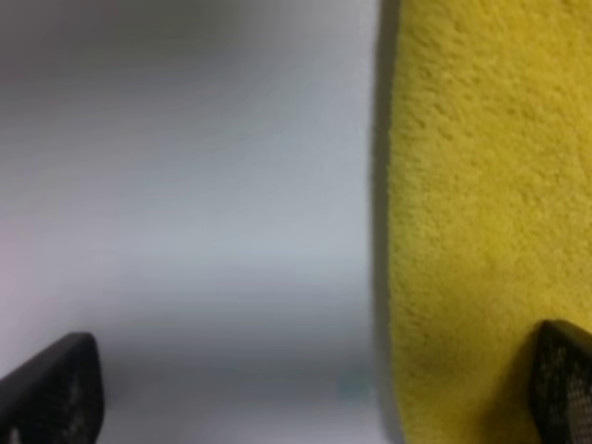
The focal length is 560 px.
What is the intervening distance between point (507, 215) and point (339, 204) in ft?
0.115

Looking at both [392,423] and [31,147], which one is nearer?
[31,147]

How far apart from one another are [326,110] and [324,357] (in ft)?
0.182

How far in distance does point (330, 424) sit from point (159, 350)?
4.4 cm

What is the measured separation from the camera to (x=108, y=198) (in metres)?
0.114

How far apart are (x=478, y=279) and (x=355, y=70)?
0.051 m

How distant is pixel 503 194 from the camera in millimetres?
117

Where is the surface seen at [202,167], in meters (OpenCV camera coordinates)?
(-0.019, -0.011, 0.114)

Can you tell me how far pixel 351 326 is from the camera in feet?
0.417

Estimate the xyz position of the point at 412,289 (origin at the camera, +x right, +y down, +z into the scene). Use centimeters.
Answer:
(2.5, 1.4, 12.2)

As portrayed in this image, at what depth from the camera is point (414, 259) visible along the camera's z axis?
120 millimetres

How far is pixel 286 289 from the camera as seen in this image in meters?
0.123

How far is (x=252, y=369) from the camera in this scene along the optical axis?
5.03 inches

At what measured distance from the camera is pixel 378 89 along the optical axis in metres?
0.112

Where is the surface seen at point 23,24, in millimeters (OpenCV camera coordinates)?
(-50, -36, 103)

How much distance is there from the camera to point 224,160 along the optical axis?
0.373 feet

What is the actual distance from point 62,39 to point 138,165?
0.086 ft

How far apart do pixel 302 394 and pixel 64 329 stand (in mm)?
54

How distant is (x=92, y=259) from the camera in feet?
0.384

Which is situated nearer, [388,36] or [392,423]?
[388,36]
